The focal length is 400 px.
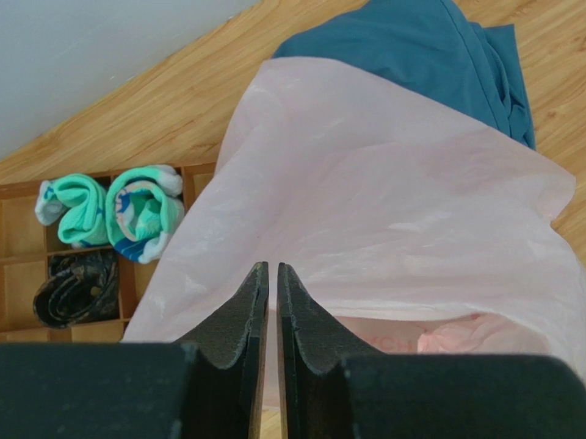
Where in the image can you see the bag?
(392, 202)

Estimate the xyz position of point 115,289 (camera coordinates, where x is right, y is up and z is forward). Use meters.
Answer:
(-0.195, -0.077, 0.424)

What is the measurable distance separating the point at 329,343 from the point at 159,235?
36.7 cm

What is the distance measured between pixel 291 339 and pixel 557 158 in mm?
543

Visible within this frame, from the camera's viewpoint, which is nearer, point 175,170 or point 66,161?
point 175,170

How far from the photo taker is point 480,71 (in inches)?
18.66

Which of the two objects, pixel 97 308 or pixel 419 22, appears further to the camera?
pixel 419 22

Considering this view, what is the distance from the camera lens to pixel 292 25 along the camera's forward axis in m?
0.525

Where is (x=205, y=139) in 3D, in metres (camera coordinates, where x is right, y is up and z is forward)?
(-0.113, 0.103, 0.506)

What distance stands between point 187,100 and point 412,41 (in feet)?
0.940

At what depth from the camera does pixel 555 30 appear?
1.720 feet

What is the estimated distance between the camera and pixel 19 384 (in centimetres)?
3.0

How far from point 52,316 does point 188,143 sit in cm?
25.5

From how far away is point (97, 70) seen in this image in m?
0.469

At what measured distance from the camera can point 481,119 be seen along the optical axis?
468mm

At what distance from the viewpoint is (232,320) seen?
8.9 cm

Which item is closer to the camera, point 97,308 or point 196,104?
point 97,308

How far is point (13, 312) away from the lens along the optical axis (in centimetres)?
47.3
